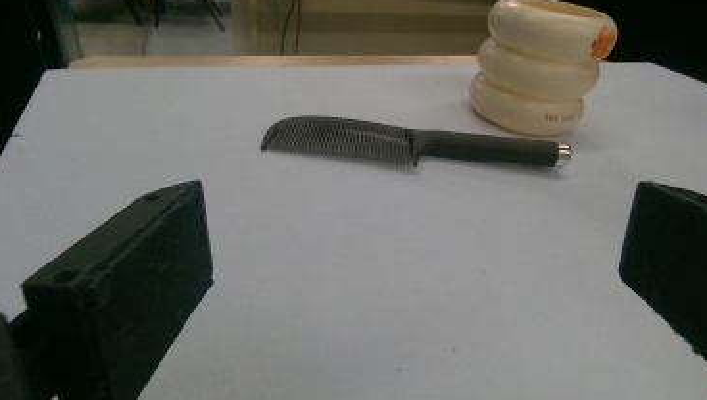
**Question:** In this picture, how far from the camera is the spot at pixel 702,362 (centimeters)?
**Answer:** approximately 17.4cm

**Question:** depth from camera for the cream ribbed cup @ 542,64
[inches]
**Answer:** approximately 12.5in

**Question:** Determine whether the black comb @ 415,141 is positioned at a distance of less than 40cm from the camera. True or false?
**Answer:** true

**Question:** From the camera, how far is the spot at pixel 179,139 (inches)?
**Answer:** approximately 10.9in

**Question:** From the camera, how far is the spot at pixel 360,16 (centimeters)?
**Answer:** approximately 155.1cm

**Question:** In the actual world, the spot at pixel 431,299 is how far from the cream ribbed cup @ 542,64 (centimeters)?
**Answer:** approximately 22.8cm

